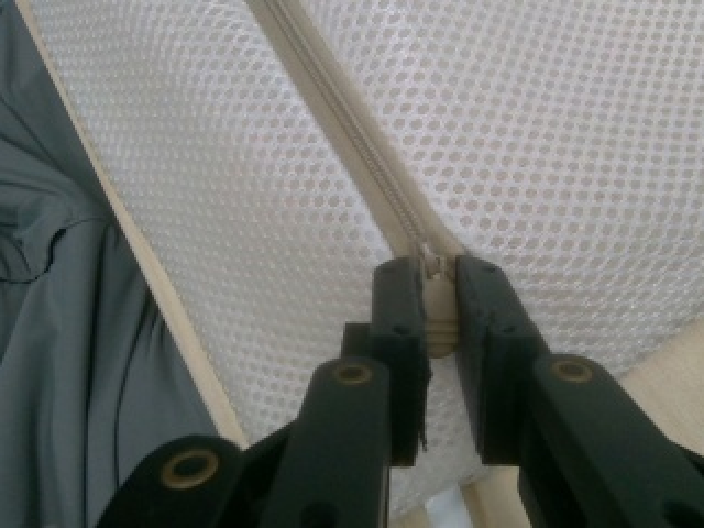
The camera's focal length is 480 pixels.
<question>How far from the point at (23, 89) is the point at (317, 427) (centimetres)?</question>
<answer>31.2 cm</answer>
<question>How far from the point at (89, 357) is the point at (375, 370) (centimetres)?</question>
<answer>20.5 cm</answer>
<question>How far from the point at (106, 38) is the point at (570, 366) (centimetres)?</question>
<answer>18.3 cm</answer>
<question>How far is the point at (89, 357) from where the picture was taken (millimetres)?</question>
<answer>231 mm</answer>
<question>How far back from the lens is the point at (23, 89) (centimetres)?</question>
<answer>28.4 cm</answer>
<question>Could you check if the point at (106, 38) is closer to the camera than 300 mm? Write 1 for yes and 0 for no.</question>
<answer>1</answer>
